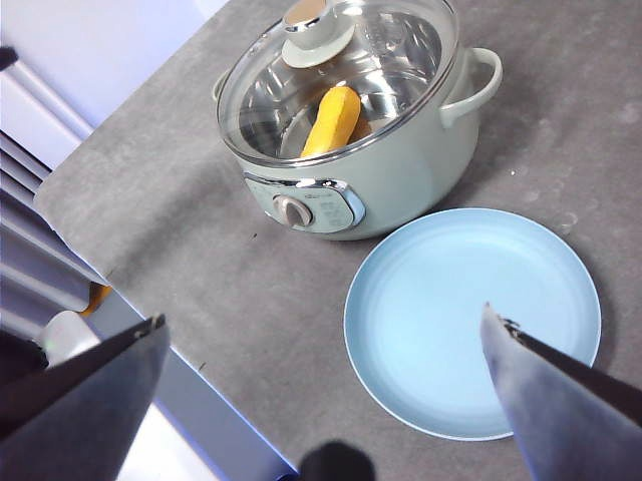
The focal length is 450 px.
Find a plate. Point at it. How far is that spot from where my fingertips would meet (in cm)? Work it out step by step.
Where the fingertips would meet: pixel (328, 326), depth: about 13.4 cm
Plate: pixel (419, 291), depth: about 41.0 cm
Forward = object depth - fingertip depth = 41.0 - 13.4 = 27.6 cm
Right of the fingertips: about 8.2 cm
Down from the fingertips: about 2.2 cm
Distance = sqrt(forward^2 + right^2 + down^2) = sqrt(27.6^2 + 8.2^2 + 2.2^2) = 28.9 cm
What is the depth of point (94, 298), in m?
1.63
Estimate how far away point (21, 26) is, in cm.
114.5
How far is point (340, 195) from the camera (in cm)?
38.0
